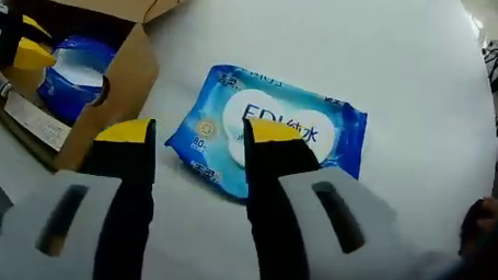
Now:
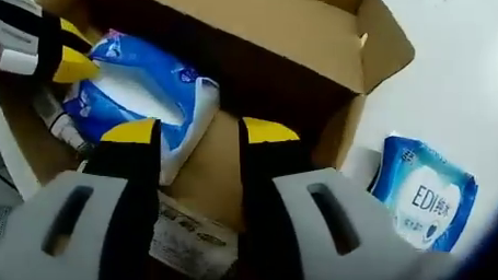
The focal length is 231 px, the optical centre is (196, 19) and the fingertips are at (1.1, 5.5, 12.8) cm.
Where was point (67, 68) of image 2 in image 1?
[22, 53]
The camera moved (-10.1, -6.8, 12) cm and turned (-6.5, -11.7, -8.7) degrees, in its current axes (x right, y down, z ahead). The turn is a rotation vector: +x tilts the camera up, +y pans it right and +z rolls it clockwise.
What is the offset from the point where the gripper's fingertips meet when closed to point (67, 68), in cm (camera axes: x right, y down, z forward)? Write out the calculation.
Match in image 1: (22, 53)
Lens distortion: too large to triangulate
Depth by eye ≈ 16.5 cm
Right of the camera ≈ -10.6 cm
Down from the camera ≈ 4.0 cm
Offset = (right, down, depth) - fingertips = (-10.6, 4.0, 16.5) - (1.1, 5.5, 12.8) = (-11.7, -1.5, 3.7) cm
Between the fingers? no
